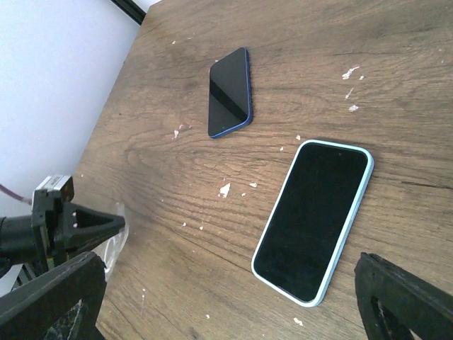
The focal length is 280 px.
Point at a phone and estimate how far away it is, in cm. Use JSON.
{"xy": [298, 251], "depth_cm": 25.5}
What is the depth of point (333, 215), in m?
0.247
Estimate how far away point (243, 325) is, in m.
0.276
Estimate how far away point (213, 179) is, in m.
0.375
